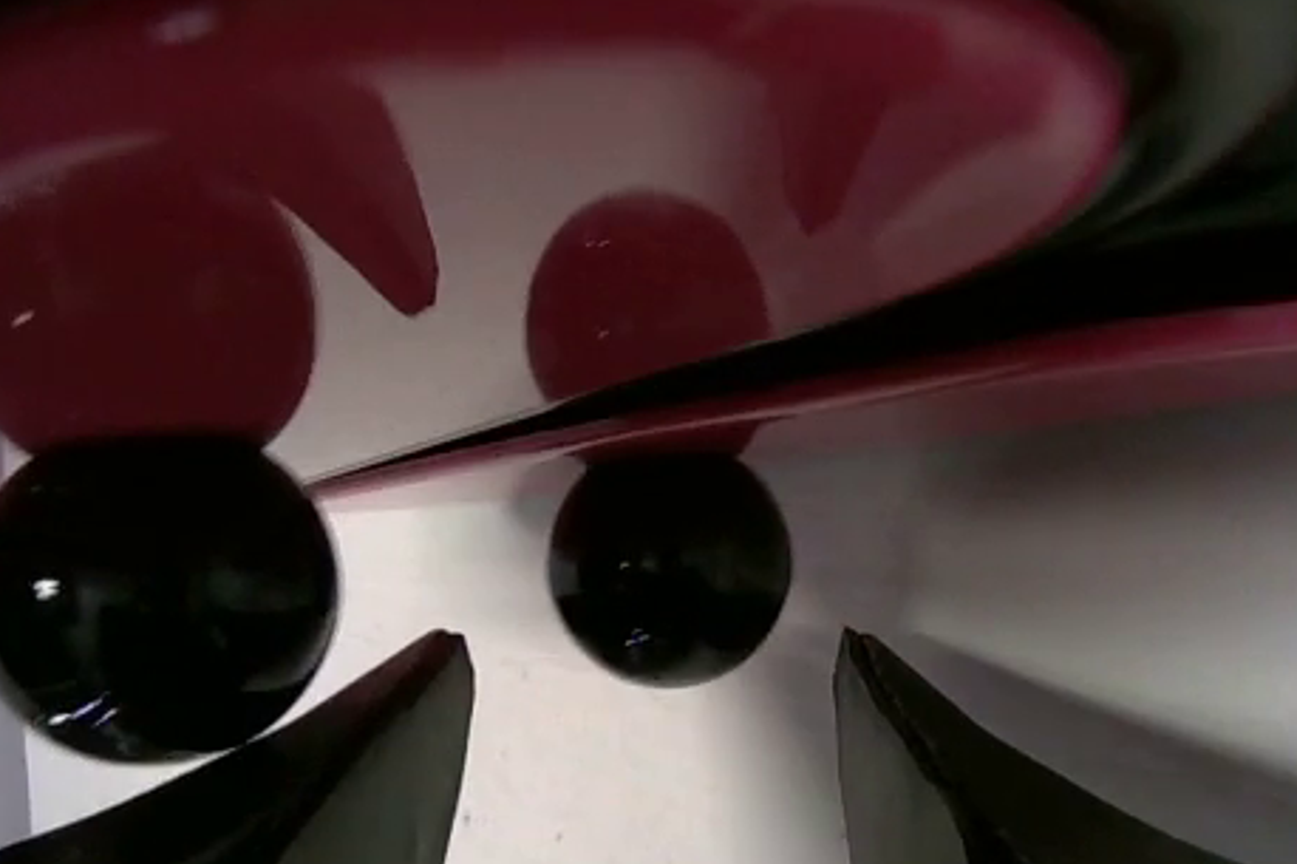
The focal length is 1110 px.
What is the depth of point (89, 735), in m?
0.092
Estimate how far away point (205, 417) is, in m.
0.096
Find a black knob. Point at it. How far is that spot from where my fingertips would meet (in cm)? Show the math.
Where the fingertips would meet: pixel (653, 662), depth ~ 14.9 cm
Black knob: pixel (148, 579), depth ~ 9.0 cm
Ahead = object depth - fingertip depth = 9.0 - 14.9 = -5.9 cm
Right of the fingertips ~ -3.9 cm
Down from the fingertips ~ -1.3 cm
Distance = sqrt(ahead**2 + right**2 + down**2) = sqrt((-5.9)**2 + (-3.9)**2 + (-1.3)**2) = 7.2 cm
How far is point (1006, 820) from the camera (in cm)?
8.5
